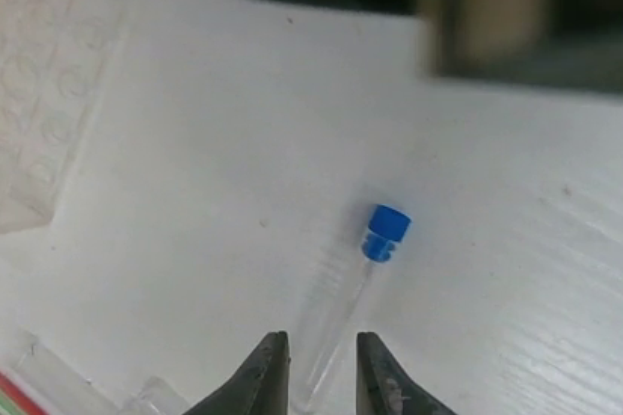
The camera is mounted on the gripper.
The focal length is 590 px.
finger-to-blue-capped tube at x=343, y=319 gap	0.07 meters
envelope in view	no
